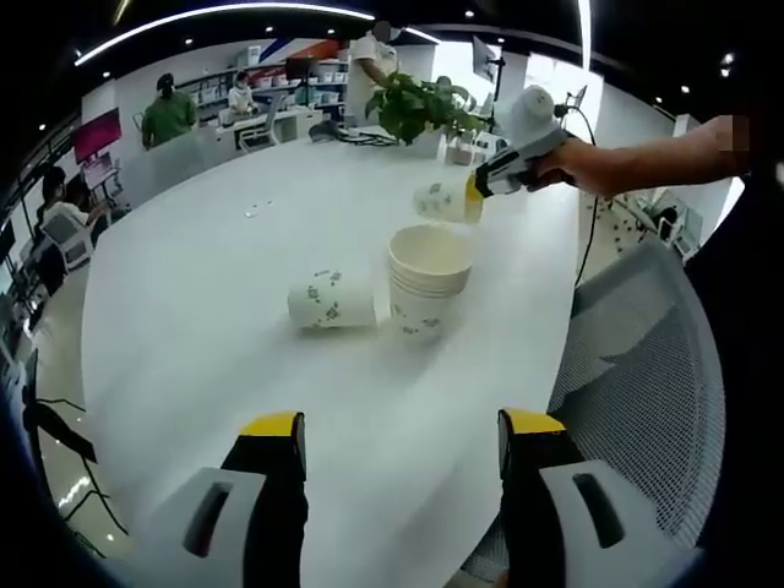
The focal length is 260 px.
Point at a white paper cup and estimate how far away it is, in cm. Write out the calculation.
Pixel: (331, 299)
Endpoints: (331, 270), (331, 327)
Size in pixels = 327 - 270 = 57 px
Real size ≈ 5.7 cm
Depth = focal length · real size / size in pixels = 260 · 5.7 / 57 = 26.0 cm
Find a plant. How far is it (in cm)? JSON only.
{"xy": [412, 109], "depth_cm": 64.3}
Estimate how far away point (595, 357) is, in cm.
31.6
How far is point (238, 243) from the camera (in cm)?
37.5
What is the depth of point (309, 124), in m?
2.492
